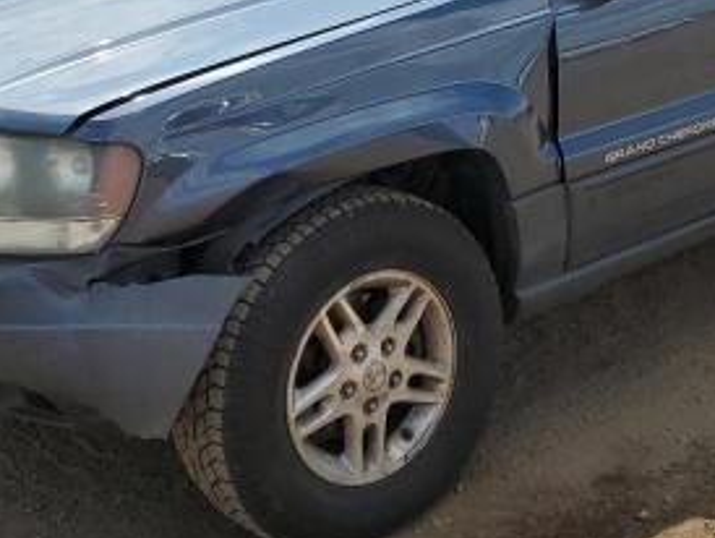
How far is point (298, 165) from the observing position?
2912mm

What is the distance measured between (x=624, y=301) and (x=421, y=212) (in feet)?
5.80

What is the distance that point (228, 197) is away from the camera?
2850 mm

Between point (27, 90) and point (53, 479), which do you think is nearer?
point (27, 90)

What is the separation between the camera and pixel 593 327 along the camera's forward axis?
4.53 meters

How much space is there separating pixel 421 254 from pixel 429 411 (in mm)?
423

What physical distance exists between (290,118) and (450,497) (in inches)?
44.9

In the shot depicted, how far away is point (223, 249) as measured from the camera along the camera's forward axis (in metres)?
2.91

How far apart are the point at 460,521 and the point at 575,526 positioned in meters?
0.28

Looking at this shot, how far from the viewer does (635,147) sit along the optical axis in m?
3.58

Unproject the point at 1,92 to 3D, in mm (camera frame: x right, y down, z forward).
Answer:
(-748, -372, 2869)

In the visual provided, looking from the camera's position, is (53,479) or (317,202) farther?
(53,479)

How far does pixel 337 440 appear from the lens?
10.7 feet

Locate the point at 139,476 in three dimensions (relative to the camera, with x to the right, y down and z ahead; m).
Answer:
(-0.58, 0.55, 3.71)

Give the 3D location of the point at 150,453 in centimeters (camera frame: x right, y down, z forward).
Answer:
(-57, 50, 384)

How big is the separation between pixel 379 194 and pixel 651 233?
102cm

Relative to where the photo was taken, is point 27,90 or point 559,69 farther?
point 559,69

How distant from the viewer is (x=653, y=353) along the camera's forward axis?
14.2 feet

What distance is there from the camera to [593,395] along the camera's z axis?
4.06 meters

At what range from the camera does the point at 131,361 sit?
110 inches

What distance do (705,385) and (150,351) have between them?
1.94 meters
